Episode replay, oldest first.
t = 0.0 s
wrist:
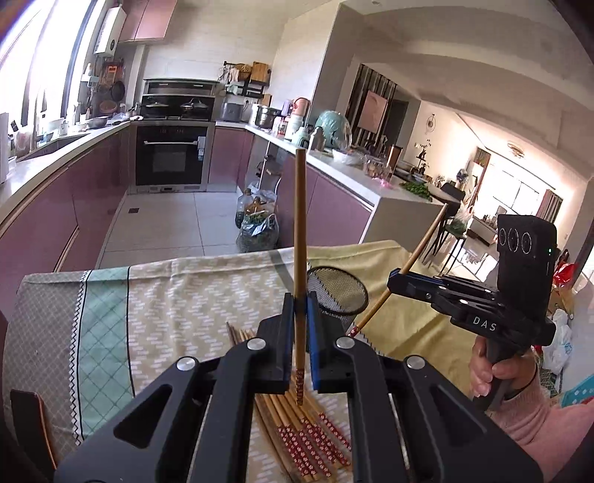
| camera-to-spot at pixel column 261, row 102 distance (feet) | 8 |
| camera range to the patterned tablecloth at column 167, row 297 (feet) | 1 |
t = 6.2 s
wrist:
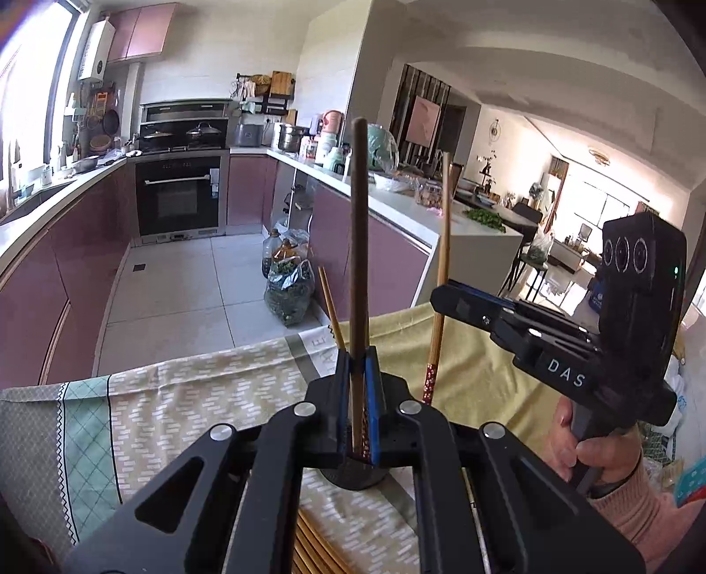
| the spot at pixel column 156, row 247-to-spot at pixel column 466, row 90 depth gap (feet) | 5 |
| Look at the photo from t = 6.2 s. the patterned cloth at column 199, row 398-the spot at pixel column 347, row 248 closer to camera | patterned cloth at column 199, row 398 |
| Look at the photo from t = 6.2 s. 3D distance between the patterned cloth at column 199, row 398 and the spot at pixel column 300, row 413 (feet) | 1 |
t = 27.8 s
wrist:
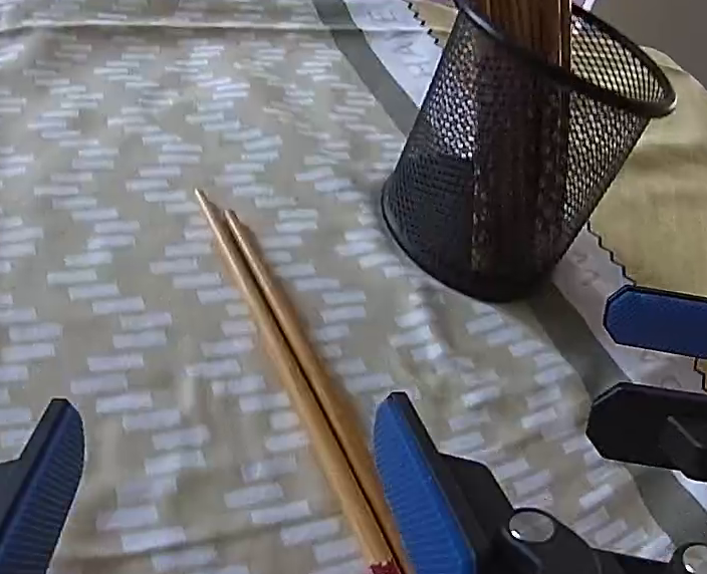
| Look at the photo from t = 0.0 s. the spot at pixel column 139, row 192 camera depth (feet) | 6 |
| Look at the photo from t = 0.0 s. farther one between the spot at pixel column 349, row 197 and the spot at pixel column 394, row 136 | spot at pixel column 394, row 136 |
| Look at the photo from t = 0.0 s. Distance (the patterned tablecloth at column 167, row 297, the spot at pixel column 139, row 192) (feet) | 8 |
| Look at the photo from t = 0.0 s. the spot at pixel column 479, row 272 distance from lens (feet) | 11 |
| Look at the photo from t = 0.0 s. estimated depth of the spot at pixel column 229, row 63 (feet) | 7 |
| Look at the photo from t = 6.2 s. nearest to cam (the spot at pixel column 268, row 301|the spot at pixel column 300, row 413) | spot at pixel column 300, row 413 |
